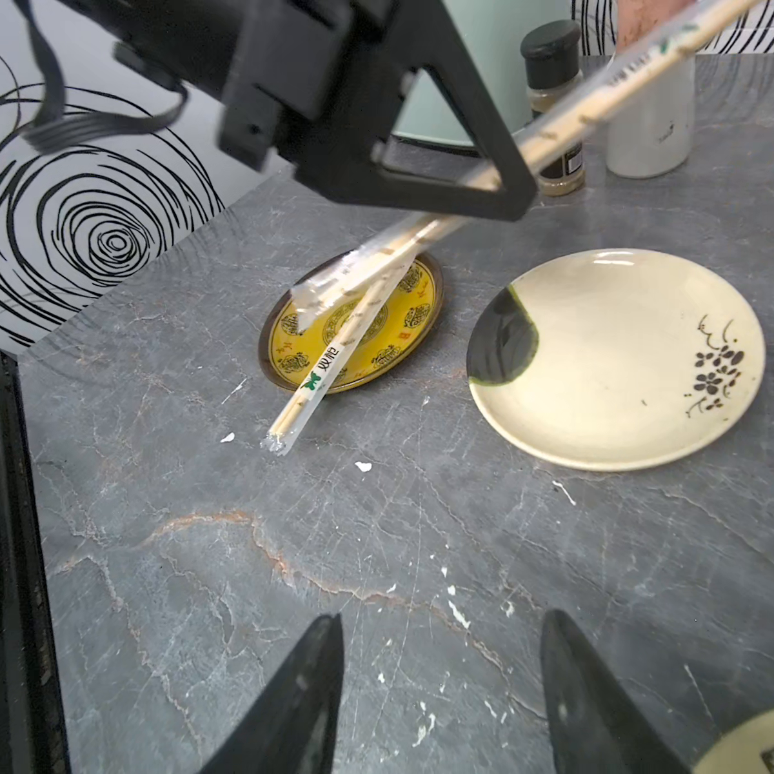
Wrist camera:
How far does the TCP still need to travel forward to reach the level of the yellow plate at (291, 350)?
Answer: I'd say 9.9 in.
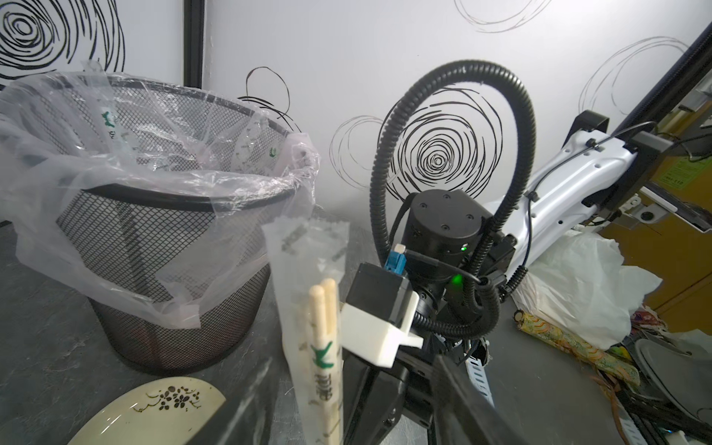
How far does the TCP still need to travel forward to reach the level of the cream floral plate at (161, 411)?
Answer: I'd say 4.0 in.
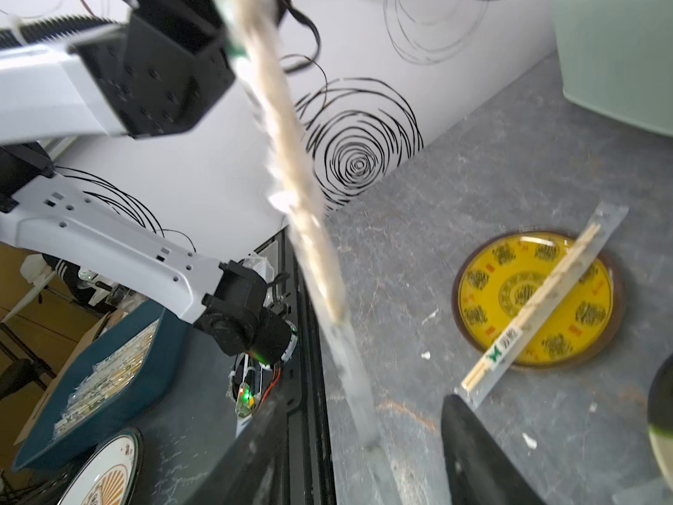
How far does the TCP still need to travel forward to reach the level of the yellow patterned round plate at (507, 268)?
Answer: I'd say 9.2 in.
